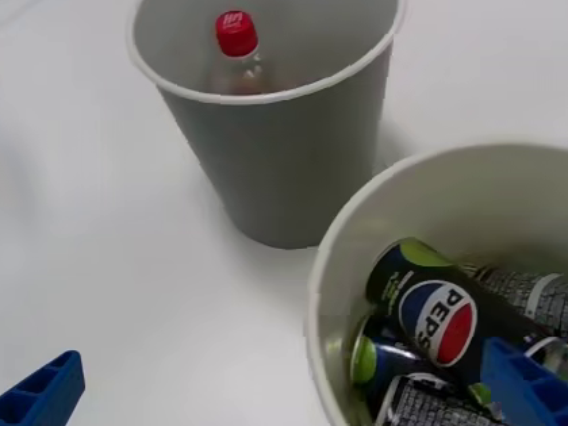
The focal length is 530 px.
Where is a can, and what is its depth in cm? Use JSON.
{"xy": [430, 302], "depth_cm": 31.0}
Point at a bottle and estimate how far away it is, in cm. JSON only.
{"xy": [238, 64], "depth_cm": 43.4}
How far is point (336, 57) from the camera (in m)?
0.503
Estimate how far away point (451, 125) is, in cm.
59.6
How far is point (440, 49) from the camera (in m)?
0.669
